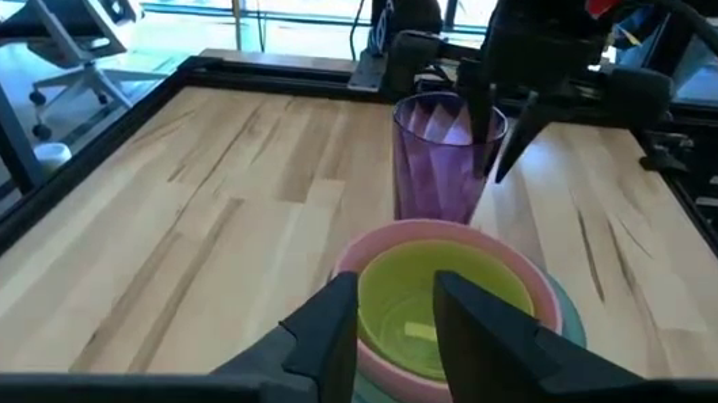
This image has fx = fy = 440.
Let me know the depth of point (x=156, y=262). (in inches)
about 16.9 inches
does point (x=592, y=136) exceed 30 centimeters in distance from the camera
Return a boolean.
true
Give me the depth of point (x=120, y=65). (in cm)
about 260.7 centimeters
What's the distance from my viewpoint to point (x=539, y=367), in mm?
about 60 millimeters
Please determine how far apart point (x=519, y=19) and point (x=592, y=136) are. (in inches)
about 18.6 inches
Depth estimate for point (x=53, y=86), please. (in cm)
about 224.6 centimeters
